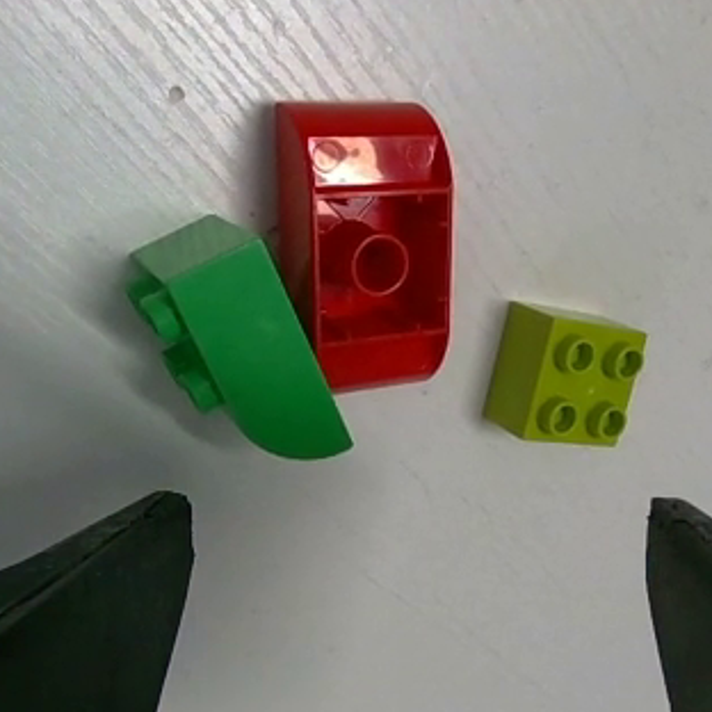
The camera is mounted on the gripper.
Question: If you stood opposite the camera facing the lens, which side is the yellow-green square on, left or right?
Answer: left

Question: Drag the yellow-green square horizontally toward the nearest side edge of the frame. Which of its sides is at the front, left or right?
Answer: right

